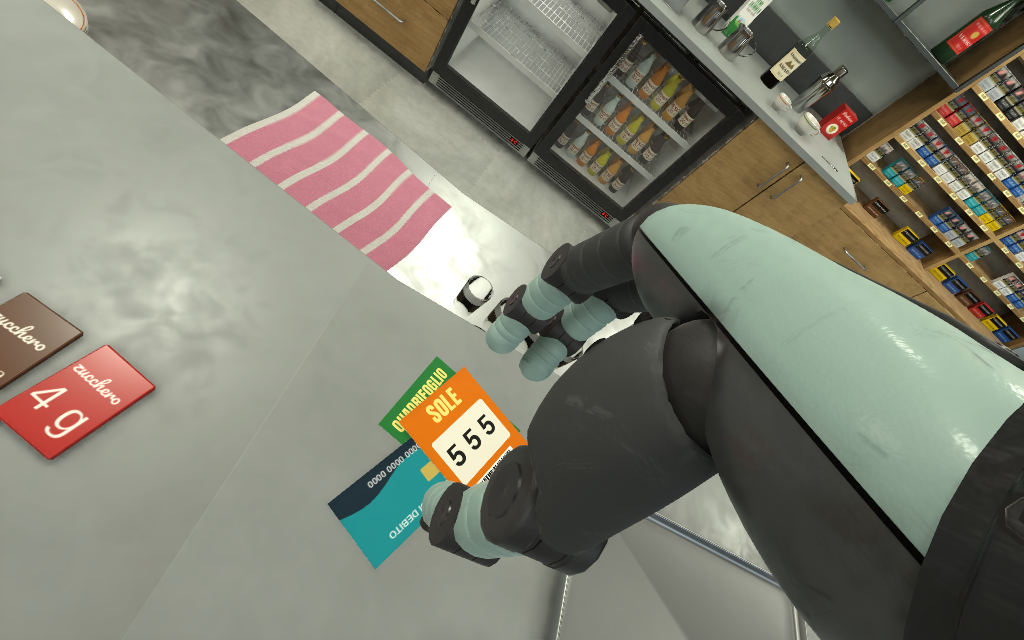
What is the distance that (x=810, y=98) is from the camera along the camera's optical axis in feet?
6.833

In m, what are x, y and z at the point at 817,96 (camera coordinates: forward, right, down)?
(2.068, 1.327, -0.971)

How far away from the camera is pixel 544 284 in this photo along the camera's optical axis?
0.167m

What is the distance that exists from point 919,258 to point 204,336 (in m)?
3.213

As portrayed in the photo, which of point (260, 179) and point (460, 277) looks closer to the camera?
point (260, 179)

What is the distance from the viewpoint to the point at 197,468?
0.958ft

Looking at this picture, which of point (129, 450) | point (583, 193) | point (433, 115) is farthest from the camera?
point (583, 193)

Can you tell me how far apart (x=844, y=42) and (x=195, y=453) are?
282.8cm

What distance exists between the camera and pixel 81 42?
0.373m

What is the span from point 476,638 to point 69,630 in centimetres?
22.7

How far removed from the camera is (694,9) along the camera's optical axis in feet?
6.610

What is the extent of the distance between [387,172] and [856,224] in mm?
2390

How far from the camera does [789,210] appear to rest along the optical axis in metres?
2.166

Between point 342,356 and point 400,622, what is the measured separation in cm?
18.9

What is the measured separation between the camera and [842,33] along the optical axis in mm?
2115

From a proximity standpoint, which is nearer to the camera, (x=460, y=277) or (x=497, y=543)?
(x=497, y=543)

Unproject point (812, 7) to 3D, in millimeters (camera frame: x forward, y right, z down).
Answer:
(2085, 1316, -1369)

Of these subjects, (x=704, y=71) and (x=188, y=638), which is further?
(x=704, y=71)

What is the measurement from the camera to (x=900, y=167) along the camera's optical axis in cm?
221.2

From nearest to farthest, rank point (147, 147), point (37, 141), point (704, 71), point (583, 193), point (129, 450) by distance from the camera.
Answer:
point (129, 450) → point (37, 141) → point (147, 147) → point (704, 71) → point (583, 193)

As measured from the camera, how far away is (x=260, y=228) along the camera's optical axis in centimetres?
38.2

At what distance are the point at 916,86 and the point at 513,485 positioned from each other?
2.964m

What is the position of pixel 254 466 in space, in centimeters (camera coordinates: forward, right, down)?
(30.8, -16.6, 9.5)
